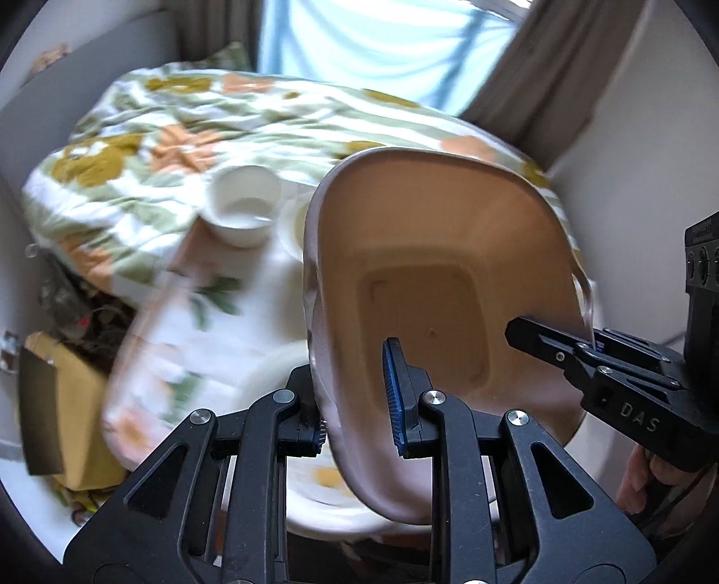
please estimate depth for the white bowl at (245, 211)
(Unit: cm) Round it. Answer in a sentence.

It's roughly 35 centimeters from the lens.

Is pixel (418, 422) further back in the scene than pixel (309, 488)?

no

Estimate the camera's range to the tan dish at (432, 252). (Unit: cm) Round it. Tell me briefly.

Around 16 centimeters.

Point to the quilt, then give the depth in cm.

(189, 135), 67 centimeters

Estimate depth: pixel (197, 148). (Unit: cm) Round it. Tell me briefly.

66 centimeters.

